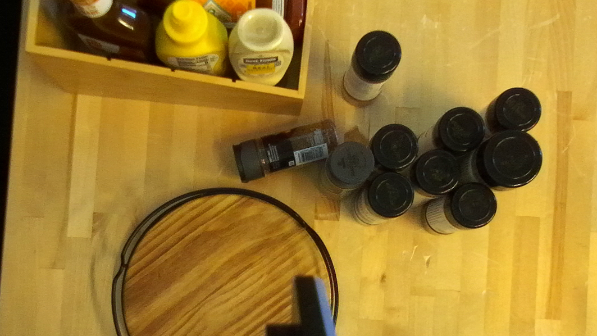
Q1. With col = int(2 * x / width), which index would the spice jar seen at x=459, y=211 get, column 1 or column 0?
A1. column 1

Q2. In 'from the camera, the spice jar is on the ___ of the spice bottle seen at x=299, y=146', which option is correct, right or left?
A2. right

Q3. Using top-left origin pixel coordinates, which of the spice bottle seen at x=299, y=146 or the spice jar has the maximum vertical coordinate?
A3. the spice jar

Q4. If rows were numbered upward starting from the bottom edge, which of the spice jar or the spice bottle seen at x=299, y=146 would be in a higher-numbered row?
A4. the spice bottle

